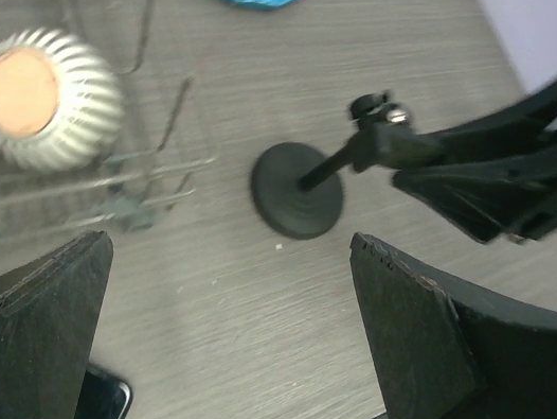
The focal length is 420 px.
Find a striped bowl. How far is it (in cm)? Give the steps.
Position in the image: (42, 98)
Opposite edges: (34, 30), (60, 170)
Apparent span = √((60 - 34)² + (170 - 30)²) = 142 px
Actual span ≈ 9.8 cm
Distance from the camera = focal length · actual span / apparent span = 420 · 9.8 / 142 = 29.0 cm
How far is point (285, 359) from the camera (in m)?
0.404
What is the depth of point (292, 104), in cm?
50.8
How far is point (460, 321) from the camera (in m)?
0.080
